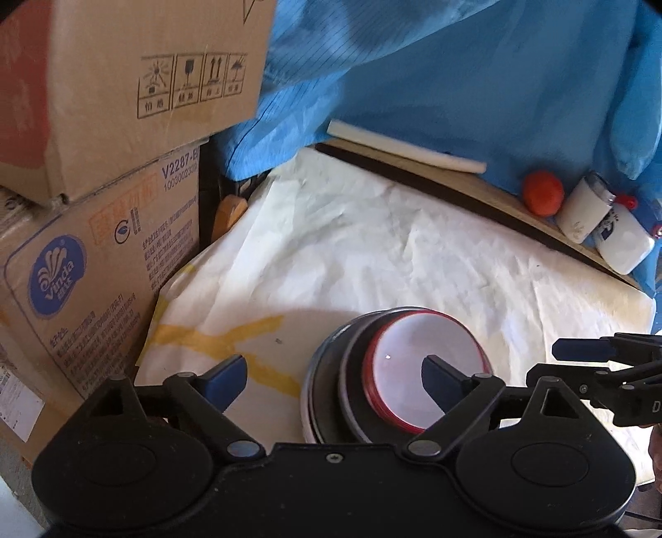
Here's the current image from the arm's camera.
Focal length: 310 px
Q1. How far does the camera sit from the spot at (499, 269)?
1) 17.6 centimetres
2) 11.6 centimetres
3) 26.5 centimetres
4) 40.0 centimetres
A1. 4) 40.0 centimetres

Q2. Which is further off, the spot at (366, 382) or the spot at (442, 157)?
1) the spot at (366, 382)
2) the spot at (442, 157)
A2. 2) the spot at (442, 157)

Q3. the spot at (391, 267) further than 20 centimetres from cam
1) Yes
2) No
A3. 1) Yes

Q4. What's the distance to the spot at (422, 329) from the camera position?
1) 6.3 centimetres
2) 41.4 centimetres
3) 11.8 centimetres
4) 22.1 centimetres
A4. 4) 22.1 centimetres

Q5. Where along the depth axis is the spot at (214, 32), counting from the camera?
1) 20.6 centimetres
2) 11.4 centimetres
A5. 2) 11.4 centimetres

